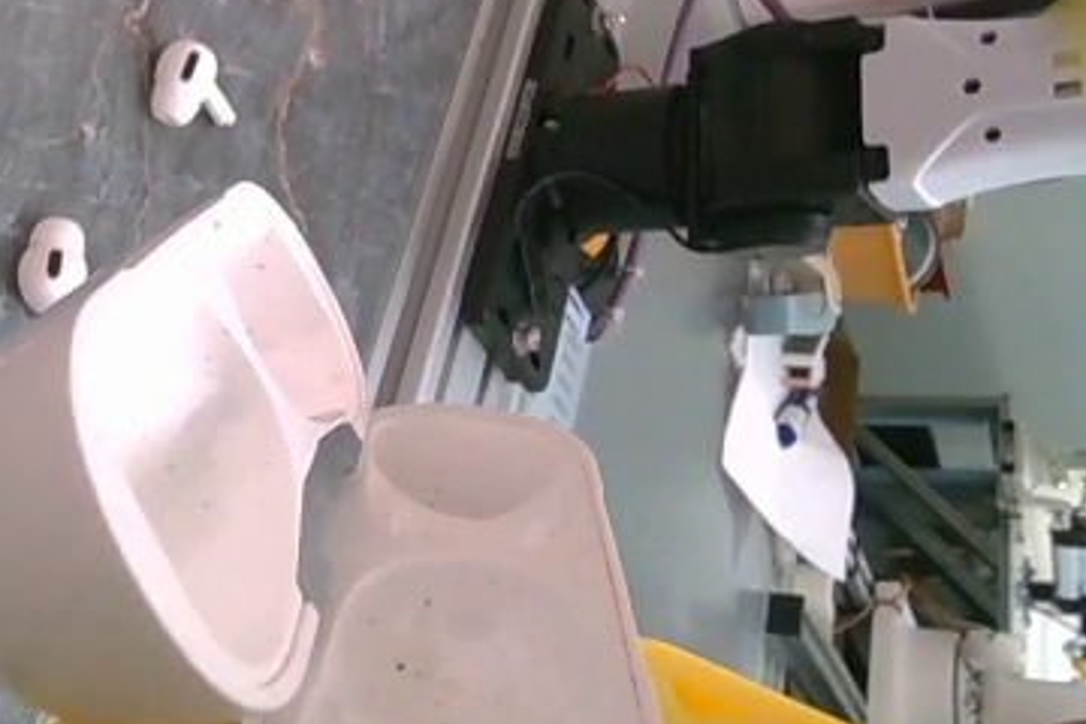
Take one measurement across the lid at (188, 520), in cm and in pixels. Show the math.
Physical size ≈ 2.2 cm
Edge pixels: (51, 310), (298, 689)
Apparent size = √((298 - 51)² + (689 - 310)²) = 452 px
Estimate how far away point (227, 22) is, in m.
0.344
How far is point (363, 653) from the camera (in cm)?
6.4
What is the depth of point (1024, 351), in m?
3.058
